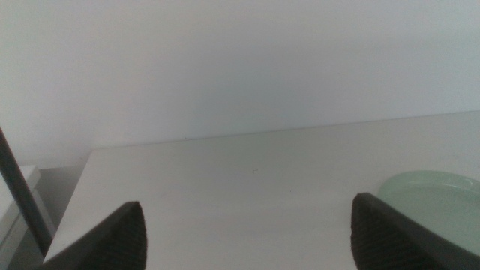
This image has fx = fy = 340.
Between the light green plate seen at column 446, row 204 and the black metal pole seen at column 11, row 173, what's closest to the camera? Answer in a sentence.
It looks like the black metal pole is nearer.
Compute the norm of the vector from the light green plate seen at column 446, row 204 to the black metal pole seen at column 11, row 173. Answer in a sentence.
It's about 55.0 centimetres.
